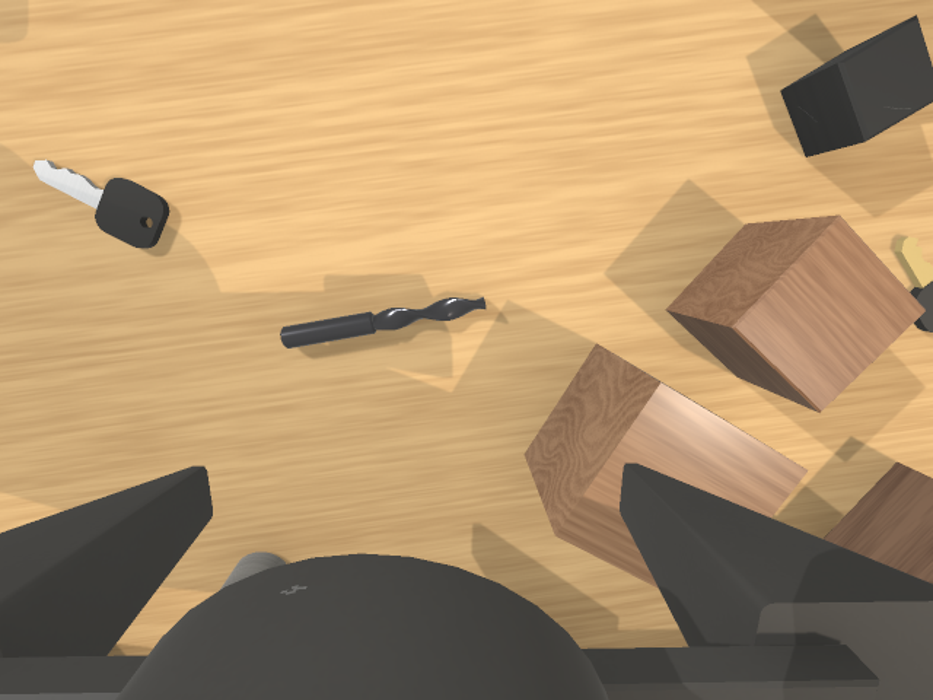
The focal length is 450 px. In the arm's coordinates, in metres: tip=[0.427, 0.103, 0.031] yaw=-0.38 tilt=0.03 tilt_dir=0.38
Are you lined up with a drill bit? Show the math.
Drill bit: at (375, 321)
Spot straight below the gripper: (427, 404)
Offset right in the picture ≈ -0.018 m
Offset up in the picture ≈ 0.034 m
Picture right, in the arm's axes = (cos(yaw), sin(yaw)) = (cos(-0.38), sin(-0.38)) = (0.929, -0.371)
Picture up, in the arm's axes = (-sin(yaw), cos(yaw)) = (0.371, 0.929)
Move = offset right * picture right + offset up * picture up = -0.018 * (0.929, -0.371) + 0.034 * (0.371, 0.929) = (-0.004, 0.038) m
New position = tip + move = (0.427, 0.103) + (-0.004, 0.038) = (0.423, 0.141) m
Length of the move = sqrt((-0.004)^2 + 0.038^2) = 0.038 m
Lined up (within 0.02 m)? 0.038 >= 0.02, so no
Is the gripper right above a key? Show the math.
Key: at (112, 204)
Spot straight below the gripper: (427, 404)
Offset right in the picture ≈ -0.103 m
Offset up in the picture ≈ 0.074 m
Picture right, in the arm's axes = (cos(yaw), sin(yaw)) = (cos(-0.38), sin(-0.38)) = (0.929, -0.371)
Picture up, in the arm's axes = (-sin(yaw), cos(yaw)) = (0.371, 0.929)
Move = offset right * picture right + offset up * picture up = -0.103 * (0.929, -0.371) + 0.074 * (0.371, 0.929) = (-0.068, 0.107) m
New position = tip + move = (0.427, 0.103) + (-0.068, 0.107) = (0.359, 0.210) m
Length of the move = sqrt((-0.068)^2 + 0.107^2) = 0.127 m
Lined up (within 0.02 m)? 0.127 >= 0.02, so no
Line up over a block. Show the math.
Block: at (652, 435)
Spot straight below the gripper: (427, 404)
Offset right in the picture ≈ 0.064 m
Offset up in the picture ≈ 0.009 m, ignoring height (the point only appears below the landing spot because of the viewpoint)
Picture right, in the arm's axes = (cos(yaw), sin(yaw)) = (cos(-0.38), sin(-0.38)) = (0.929, -0.371)
Picture up, in the arm's axes = (-sin(yaw), cos(yaw)) = (0.371, 0.929)
Move = offset right * picture right + offset up * picture up = 0.064 * (0.929, -0.371) + 0.009 * (0.371, 0.929) = (0.063, -0.015) m
New position = tip + move = (0.427, 0.103) + (0.063, -0.015) = (0.490, 0.088) m
Length of the move = sqrt(0.063^2 + (-0.015)^2) = 0.065 m
Lined up before the move (within 0.02 m)? 0.065 >= 0.02, so no
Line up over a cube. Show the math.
Cube: at (796, 308)
Spot straight below the gripper: (427, 404)
Offset right in the picture ≈ 0.108 m
Offset up in the picture ≈ 0.042 m
Picture right, in the arm's axes = (cos(yaw), sin(yaw)) = (cos(-0.38), sin(-0.38)) = (0.929, -0.371)
Picture up, in the arm's axes = (-sin(yaw), cos(yaw)) = (0.371, 0.929)
Move = offset right * picture right + offset up * picture up = 0.108 * (0.929, -0.371) + 0.042 * (0.371, 0.929) = (0.116, -0.001) m
New position = tip + move = (0.427, 0.103) + (0.116, -0.001) = (0.543, 0.102) m
Length of the move = sqrt(0.116^2 + (-0.001)^2) = 0.116 m
Lined up before the move (within 0.02 m)? 0.116 >= 0.02, so no
